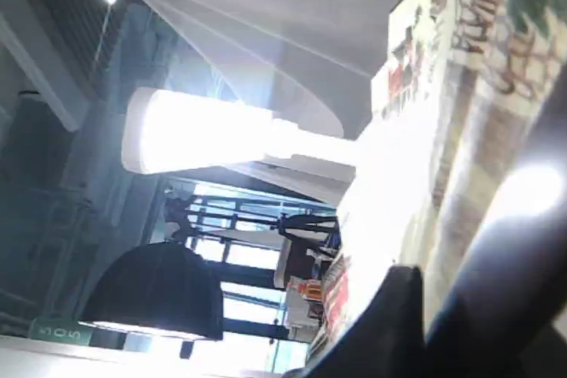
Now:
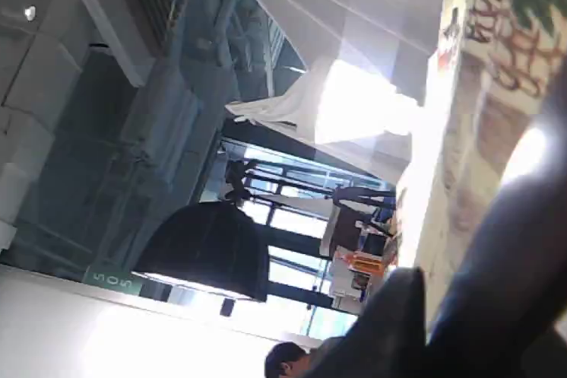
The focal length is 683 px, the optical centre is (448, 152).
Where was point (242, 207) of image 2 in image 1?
[191, 245]
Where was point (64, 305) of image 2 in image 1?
[10, 362]
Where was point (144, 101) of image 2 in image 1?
[82, 145]
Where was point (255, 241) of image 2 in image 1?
[206, 278]
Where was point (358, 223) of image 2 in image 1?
[309, 252]
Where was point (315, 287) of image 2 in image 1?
[277, 320]
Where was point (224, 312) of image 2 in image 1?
[183, 354]
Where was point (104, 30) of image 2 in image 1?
[33, 77]
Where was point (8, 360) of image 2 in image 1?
out of view
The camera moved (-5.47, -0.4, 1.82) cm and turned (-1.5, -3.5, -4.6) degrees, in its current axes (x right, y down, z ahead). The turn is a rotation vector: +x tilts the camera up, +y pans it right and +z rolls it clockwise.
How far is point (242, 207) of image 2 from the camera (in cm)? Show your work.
Match in image 1: (191, 245)
Lens distortion: small
Without the rotation = (191, 245) rotated by (1.5, 3.5, 4.6) degrees = (233, 206)
Parallax in x = 233 - 242 = -9 px, too small to triangulate
Estimated depth: about 429.0 cm
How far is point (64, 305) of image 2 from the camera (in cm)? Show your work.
Match in image 1: (10, 362)
Lens distortion: small
Without the rotation = (10, 362) rotated by (1.5, 3.5, 4.6) degrees = (56, 303)
Parallax in x = 56 - 64 = -8 px, too small to triangulate
Estimated depth: about 397.2 cm
